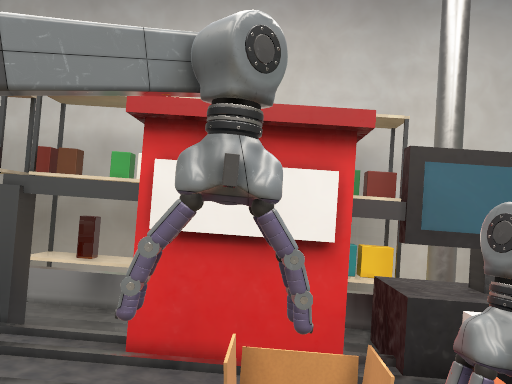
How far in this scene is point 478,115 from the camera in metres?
4.45

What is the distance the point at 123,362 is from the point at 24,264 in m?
0.48

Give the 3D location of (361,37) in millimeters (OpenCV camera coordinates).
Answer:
(1036, -1518, 4523)

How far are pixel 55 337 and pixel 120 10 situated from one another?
416.9 centimetres

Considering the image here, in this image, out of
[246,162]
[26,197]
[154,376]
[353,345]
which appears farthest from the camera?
[353,345]

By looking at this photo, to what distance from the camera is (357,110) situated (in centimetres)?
102.2

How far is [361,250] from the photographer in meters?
3.79

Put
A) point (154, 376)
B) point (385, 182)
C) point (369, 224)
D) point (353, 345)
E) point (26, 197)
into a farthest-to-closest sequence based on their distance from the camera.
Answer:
point (369, 224) → point (385, 182) → point (353, 345) → point (26, 197) → point (154, 376)

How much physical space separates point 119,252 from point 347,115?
12.796ft

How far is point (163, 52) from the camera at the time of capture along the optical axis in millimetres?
477

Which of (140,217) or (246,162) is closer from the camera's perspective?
(246,162)

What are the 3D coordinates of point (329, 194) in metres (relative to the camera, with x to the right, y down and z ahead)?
(0.165, 0.006, 1.036)

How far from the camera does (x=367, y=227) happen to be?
14.581 ft

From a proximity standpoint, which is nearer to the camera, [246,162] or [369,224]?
[246,162]

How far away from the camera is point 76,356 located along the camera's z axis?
102.6cm

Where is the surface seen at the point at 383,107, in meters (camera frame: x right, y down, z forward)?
(1.243, -0.823, 4.487)

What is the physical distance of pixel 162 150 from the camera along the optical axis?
1.08 meters

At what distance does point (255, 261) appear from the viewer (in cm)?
106.6

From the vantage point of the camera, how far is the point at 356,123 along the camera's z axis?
1020mm

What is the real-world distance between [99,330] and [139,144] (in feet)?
11.21

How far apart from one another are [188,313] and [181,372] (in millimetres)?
129

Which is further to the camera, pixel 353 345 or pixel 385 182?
pixel 385 182

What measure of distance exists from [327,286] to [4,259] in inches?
33.91
